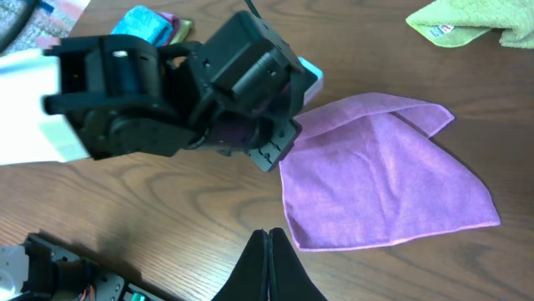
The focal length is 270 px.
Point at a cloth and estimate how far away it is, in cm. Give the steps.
Location: (380, 191)
Edge pixels: (283, 187), (450, 155)
Apparent size = √((450 - 283)² + (187 - 155)²) = 170 px
Physical size ≈ 25.1 cm
Distance from the camera = focal length × physical size / apparent size = 270 × 25.1 / 170 = 39.9 cm
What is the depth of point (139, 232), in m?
0.514
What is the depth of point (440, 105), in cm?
42.0
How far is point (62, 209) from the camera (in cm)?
60.4
